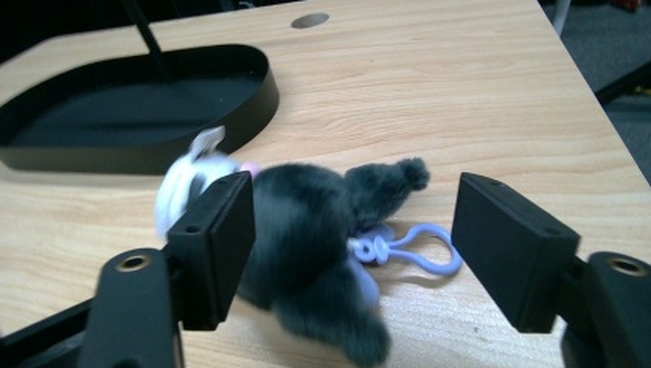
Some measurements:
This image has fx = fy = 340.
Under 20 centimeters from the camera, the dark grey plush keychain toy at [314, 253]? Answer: Yes.
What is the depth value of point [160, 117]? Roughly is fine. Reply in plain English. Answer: From the lens, point [160, 117] is about 31 centimeters away.
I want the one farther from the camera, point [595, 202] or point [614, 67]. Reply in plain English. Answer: As for point [595, 202] and point [614, 67], the farther away is point [614, 67].
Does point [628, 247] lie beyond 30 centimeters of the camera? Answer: No.
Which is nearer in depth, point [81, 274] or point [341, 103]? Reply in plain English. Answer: In the depth comparison of point [81, 274] and point [341, 103], the closer one is point [81, 274].
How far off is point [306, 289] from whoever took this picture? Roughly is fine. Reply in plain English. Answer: The camera's distance to point [306, 289] comes out to 13 centimeters.
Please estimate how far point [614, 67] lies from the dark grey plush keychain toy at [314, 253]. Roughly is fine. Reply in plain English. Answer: A string stretched from point [614, 67] to the dark grey plush keychain toy at [314, 253] would measure 156 centimeters.
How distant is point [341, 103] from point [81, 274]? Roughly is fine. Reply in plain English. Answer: Going straight from point [81, 274] to point [341, 103] covers 21 centimeters.
